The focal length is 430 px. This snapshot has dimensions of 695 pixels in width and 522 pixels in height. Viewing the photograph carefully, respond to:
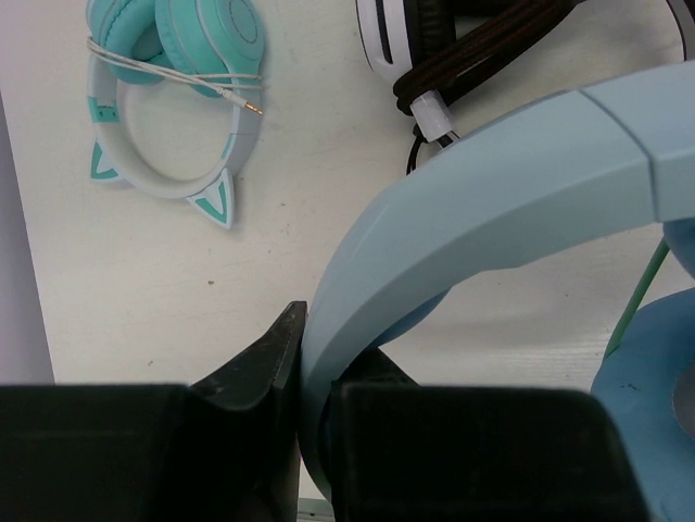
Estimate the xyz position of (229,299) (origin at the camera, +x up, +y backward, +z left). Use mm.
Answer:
(-32, -397, 102)

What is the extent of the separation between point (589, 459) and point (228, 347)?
0.397 m

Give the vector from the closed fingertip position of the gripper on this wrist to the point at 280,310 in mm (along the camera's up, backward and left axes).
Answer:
(-23, -229, 47)

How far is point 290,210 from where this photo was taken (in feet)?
1.200

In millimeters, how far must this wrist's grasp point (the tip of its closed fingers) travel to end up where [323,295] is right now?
62

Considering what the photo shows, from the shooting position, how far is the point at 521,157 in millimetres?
65

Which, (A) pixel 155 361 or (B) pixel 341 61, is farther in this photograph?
(A) pixel 155 361

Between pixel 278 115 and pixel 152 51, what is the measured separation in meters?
0.118

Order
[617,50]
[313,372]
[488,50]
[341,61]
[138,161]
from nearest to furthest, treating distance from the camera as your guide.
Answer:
[313,372] → [488,50] → [617,50] → [341,61] → [138,161]

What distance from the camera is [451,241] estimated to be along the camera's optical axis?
6.7 cm

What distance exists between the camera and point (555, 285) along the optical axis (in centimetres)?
29.6

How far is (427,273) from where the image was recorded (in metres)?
0.070

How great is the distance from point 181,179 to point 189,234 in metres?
0.052

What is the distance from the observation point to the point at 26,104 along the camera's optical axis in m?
0.473

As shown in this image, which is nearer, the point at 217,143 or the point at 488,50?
the point at 488,50

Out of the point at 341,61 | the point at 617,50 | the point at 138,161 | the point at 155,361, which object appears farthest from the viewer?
the point at 155,361

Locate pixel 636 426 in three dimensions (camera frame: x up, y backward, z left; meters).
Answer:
(-0.059, -0.153, -0.108)

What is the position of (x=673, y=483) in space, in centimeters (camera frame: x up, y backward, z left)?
(-7.2, -14.0, -11.1)

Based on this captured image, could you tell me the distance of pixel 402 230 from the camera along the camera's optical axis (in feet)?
0.246

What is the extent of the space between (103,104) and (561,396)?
0.459 m

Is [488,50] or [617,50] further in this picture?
[617,50]

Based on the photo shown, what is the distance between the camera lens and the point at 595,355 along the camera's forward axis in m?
0.291

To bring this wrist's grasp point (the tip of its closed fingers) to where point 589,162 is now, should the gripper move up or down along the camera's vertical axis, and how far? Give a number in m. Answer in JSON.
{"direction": "up", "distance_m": 0.031}

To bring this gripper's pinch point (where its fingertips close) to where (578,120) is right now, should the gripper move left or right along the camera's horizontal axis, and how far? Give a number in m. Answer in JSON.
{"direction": "right", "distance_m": 0.041}

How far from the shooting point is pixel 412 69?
0.812ft

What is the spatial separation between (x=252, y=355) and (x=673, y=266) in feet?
0.959

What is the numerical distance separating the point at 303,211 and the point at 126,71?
0.608 ft
